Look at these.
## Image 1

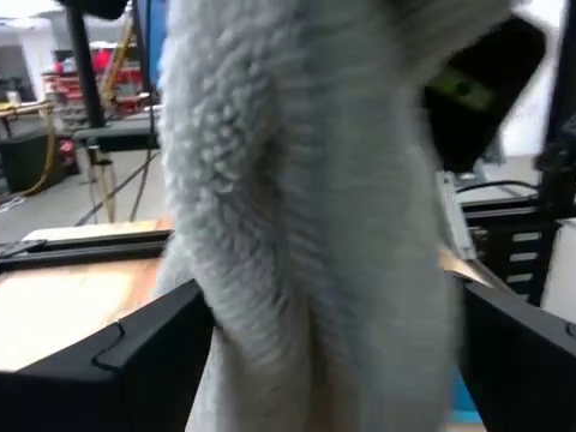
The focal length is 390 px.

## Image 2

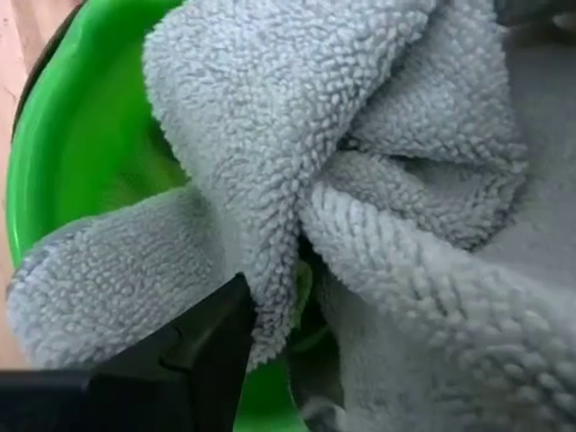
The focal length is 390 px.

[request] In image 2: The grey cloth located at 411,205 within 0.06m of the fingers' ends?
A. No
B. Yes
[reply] B
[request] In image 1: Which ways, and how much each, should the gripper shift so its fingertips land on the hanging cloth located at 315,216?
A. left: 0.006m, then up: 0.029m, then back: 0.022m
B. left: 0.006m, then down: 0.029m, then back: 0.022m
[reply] A
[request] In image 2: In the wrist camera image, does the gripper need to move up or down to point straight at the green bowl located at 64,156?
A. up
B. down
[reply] A
